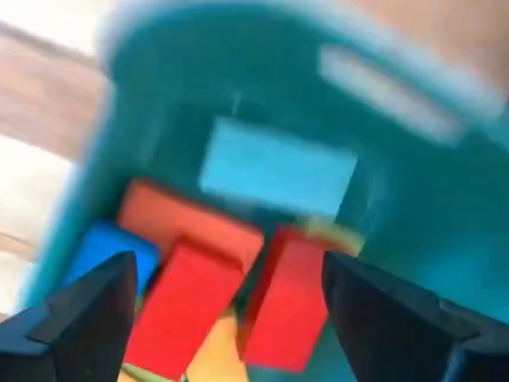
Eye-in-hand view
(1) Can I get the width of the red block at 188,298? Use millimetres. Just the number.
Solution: 32
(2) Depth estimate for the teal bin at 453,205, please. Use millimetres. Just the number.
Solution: 180
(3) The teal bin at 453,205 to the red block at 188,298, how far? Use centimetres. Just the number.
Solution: 13.3
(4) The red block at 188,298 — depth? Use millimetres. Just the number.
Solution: 160
